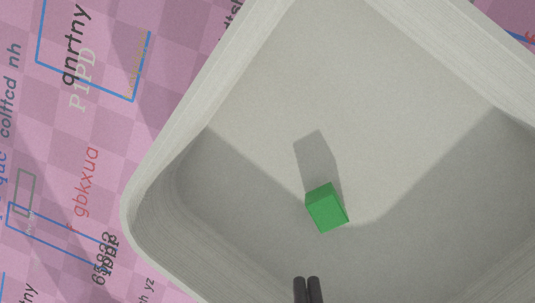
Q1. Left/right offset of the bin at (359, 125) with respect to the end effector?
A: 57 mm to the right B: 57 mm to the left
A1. A

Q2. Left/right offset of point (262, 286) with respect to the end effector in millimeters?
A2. 18 mm to the left

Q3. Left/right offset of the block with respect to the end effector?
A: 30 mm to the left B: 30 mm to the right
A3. B

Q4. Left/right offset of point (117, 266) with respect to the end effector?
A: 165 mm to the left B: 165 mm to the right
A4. A

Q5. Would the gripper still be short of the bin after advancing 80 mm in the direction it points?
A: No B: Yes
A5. B

